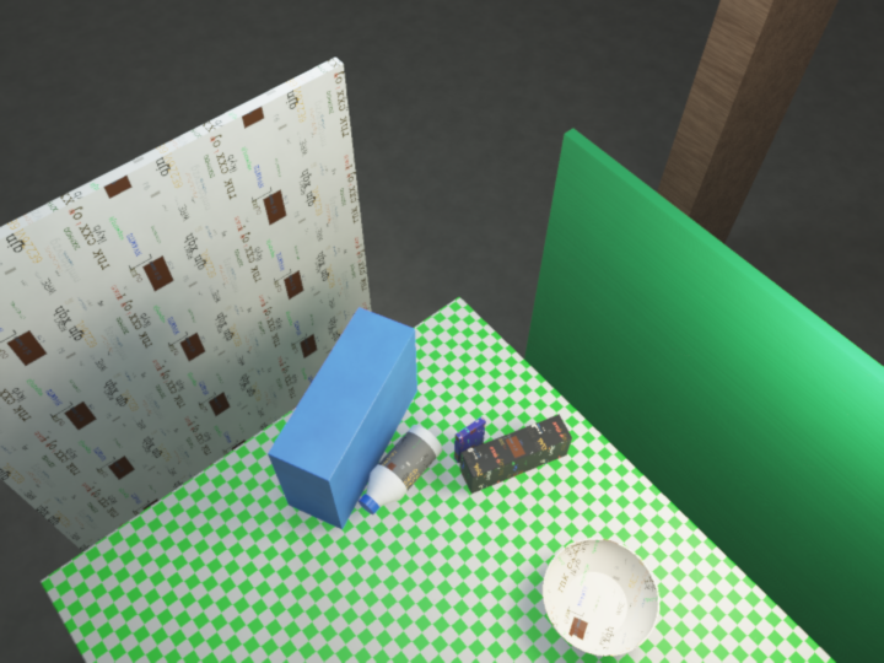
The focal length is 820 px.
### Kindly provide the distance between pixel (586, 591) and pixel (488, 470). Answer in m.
0.21

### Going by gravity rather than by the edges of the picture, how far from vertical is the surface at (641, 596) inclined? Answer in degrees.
43

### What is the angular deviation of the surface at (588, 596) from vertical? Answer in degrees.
90

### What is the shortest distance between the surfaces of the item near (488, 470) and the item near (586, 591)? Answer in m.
0.14

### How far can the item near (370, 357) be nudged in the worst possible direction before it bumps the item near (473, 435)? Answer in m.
0.10

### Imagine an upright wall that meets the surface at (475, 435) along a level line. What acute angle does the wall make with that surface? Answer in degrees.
1

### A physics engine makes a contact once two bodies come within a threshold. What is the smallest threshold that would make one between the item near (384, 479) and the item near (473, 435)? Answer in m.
0.02

